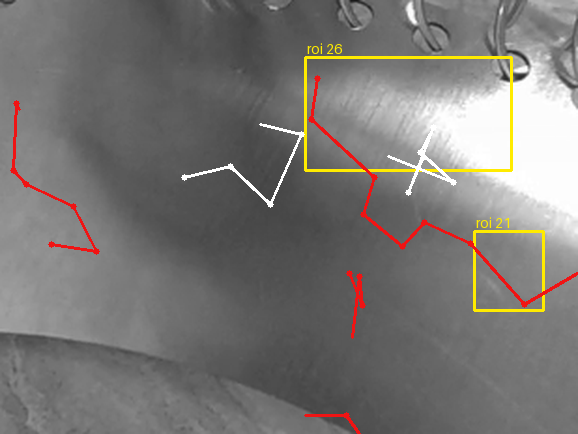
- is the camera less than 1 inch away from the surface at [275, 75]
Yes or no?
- no
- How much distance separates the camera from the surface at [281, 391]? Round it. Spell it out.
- three inches
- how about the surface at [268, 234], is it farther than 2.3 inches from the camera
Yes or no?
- yes
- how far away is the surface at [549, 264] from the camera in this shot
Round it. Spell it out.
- three inches
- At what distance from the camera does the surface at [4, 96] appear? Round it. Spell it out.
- four inches
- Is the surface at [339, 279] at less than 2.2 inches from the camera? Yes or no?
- no
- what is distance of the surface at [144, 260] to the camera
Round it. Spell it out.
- three inches
